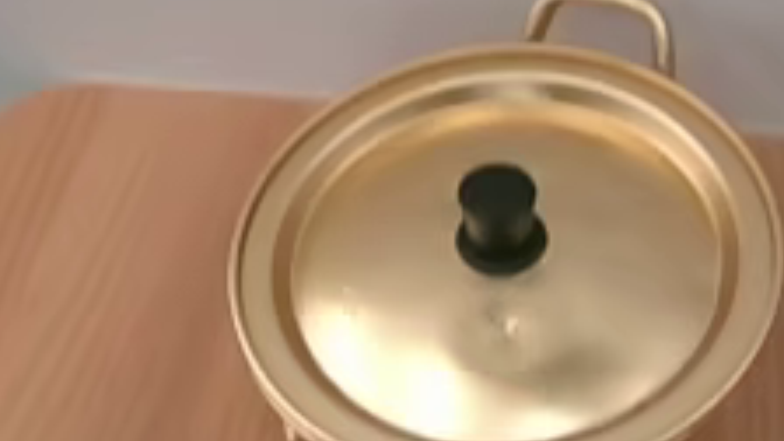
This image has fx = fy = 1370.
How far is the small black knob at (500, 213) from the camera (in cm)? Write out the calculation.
Physical size ≈ 3.3 cm
Edges: (500, 166), (500, 274)
Size in pixels = 274 − 166 = 108 px
Distance = focal length × physical size ÷ size in pixels = 1370 × 3.3 ÷ 108 = 41.9 cm
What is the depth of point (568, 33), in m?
0.52
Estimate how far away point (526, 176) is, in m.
0.40
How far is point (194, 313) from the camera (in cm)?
50.8
